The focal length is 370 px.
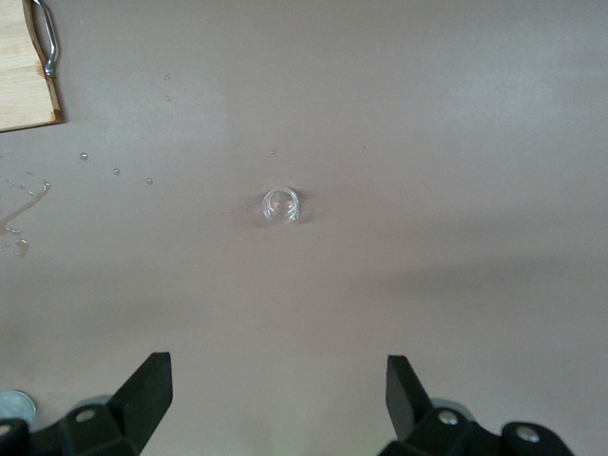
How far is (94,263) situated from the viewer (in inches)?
22.49

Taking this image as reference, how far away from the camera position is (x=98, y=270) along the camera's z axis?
573 mm

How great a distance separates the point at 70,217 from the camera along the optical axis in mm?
556

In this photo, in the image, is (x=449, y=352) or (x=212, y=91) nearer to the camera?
(x=212, y=91)

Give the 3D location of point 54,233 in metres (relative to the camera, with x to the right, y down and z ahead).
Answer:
(-0.388, 0.006, 0.561)

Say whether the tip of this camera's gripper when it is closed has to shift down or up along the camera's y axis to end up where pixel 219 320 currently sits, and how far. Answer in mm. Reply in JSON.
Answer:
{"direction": "down", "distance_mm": 86}

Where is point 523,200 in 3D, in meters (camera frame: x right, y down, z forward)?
(0.325, -0.043, 0.546)

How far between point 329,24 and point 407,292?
0.407m

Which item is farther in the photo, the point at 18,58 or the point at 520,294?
the point at 520,294

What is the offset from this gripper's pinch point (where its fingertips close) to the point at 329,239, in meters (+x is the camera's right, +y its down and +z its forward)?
(0.045, -0.044, 0.397)

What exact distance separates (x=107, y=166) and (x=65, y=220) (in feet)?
0.365

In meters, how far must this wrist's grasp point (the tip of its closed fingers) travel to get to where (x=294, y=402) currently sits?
0.511

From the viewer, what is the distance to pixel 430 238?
0.559 meters

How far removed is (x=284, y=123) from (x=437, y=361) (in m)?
0.450

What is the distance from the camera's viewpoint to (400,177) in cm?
54.0

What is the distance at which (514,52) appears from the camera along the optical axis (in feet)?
1.655

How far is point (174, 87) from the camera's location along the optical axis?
516mm

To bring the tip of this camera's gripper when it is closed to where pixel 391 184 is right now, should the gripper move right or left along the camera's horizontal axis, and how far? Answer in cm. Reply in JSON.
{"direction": "right", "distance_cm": 13.7}

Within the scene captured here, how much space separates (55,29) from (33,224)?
0.283 meters

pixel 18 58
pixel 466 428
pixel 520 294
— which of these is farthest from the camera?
pixel 520 294

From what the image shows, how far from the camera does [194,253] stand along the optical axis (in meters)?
0.566

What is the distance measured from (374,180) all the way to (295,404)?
39.5 cm

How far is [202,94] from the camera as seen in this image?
1.700 ft

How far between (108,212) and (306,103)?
338mm

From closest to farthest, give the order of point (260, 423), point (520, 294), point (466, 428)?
point (466, 428) → point (520, 294) → point (260, 423)

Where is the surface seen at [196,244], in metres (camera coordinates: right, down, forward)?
(-0.169, 0.023, 0.563)
